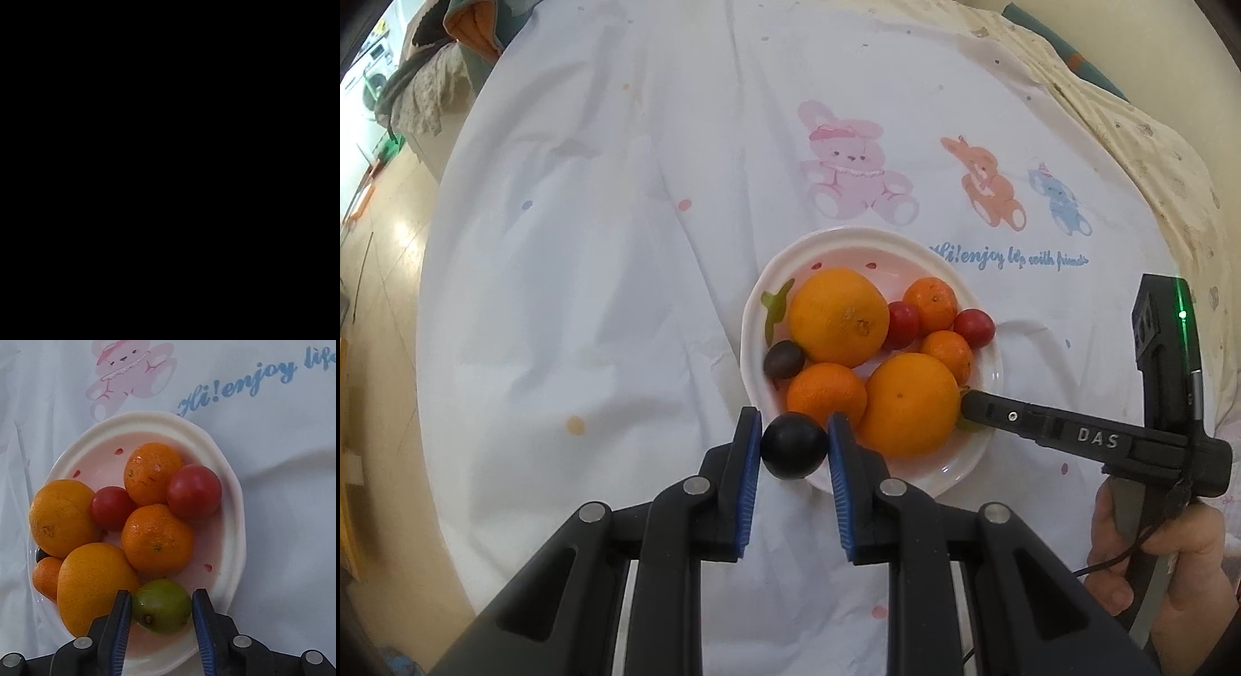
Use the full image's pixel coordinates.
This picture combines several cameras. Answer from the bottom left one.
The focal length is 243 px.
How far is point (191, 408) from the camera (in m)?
0.160
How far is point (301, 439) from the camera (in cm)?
11.5
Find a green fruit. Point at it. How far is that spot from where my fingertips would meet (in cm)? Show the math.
Where the fingertips would meet: pixel (163, 602), depth ≈ 12.9 cm
Green fruit: pixel (161, 606), depth ≈ 11.1 cm
Ahead = object depth − fingertip depth = 11.1 − 12.9 = -1.8 cm
Right of the fingertips ≈ -0.1 cm
Down from the fingertips ≈ -0.3 cm
Distance = √(ahead² + right² + down²) = √((-1.8)² + (-0.1)² + (-0.3)²) = 1.8 cm
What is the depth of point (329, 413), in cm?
10.4
